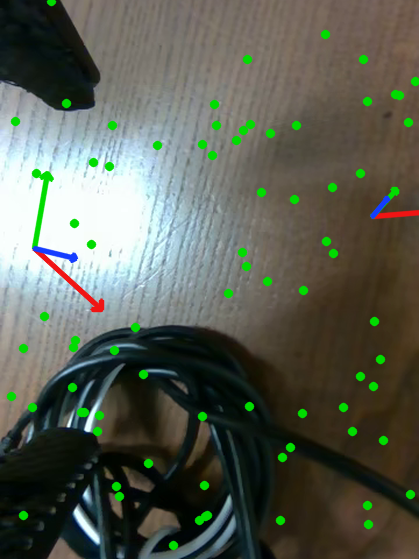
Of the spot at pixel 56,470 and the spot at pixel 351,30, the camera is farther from the spot at pixel 351,30.
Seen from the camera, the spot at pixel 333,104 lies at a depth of 5.2 inches.
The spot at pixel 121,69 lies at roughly 6.0 inches from the camera.
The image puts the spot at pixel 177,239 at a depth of 5.9 inches.
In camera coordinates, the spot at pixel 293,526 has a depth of 5.5 inches.
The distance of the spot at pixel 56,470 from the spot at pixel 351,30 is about 6.4 inches.
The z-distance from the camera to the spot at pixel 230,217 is 5.6 inches.
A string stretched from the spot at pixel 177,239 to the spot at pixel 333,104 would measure 2.9 inches.
